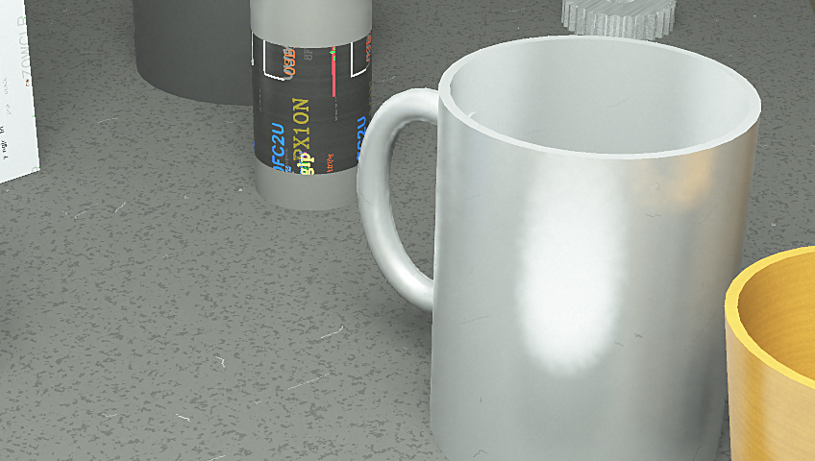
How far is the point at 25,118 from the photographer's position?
63.1 cm

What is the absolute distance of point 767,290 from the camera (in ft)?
1.36

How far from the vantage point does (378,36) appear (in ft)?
2.57

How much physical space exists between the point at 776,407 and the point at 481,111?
0.470 feet

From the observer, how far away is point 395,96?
0.49 m

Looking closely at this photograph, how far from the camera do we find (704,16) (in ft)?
2.67

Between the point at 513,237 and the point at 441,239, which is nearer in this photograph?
the point at 513,237

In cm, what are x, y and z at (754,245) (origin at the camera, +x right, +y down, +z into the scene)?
(12.6, 0.5, 60.0)

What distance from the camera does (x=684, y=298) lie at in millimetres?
434

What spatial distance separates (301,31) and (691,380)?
210 mm

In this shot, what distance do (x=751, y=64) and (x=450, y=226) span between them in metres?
0.35

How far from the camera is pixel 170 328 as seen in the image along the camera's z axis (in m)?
0.54

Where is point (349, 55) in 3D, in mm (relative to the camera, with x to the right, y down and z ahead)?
(-21, -63, 596)

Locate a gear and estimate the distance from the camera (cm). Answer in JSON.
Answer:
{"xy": [620, 17], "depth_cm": 77.4}

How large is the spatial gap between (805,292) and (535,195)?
0.240 feet

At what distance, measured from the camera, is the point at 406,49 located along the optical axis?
768 mm

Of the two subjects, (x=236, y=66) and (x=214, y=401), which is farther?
(x=236, y=66)

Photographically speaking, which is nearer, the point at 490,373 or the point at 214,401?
the point at 490,373
